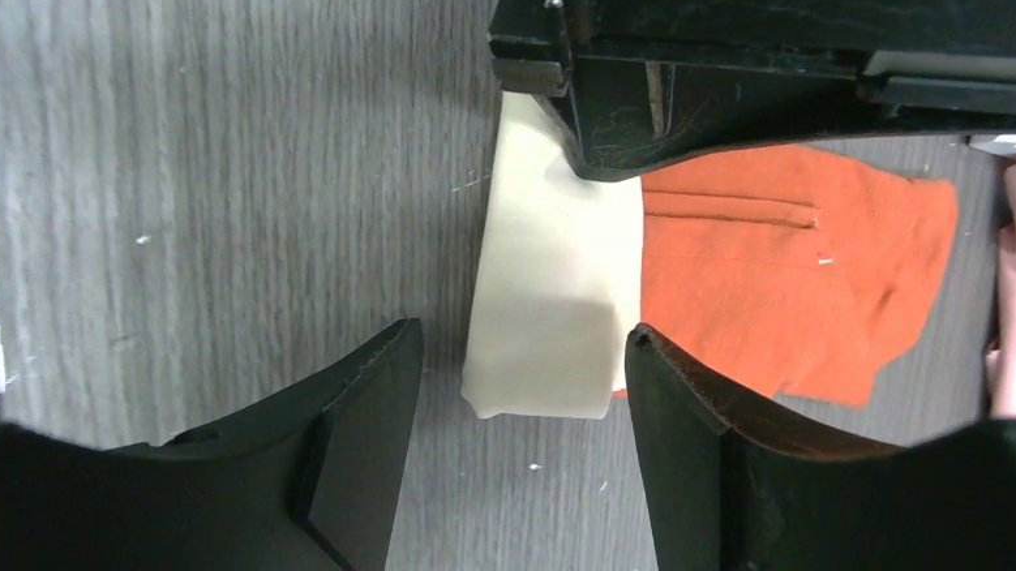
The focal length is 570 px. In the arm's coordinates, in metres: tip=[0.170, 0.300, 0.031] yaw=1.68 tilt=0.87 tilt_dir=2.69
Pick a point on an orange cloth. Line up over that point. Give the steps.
Orange cloth: pixel (800, 239)
Going straight down, the gripper lands at: (512, 330)
Error right in the picture ≈ 0.124 m
Error up in the picture ≈ 0.017 m
Picture right, in the arm's axes = (cos(yaw), sin(yaw)) = (cos(1.68), sin(1.68)) = (-0.109, 0.994)
Picture up, in the arm's axes = (-sin(yaw), cos(yaw)) = (-0.994, -0.109)
Move = error right * picture right + error up * picture up = 0.124 * (-0.109, 0.994) + 0.017 * (-0.994, -0.109) = (-0.030, 0.121) m
Target = tip + move = (0.170, 0.300) + (-0.030, 0.121) = (0.140, 0.421) m
Distance to move = sqrt((-0.030)^2 + 0.121^2) = 0.125 m
Lined up before the move (within 0.02 m)? 0.125 >= 0.02, so no
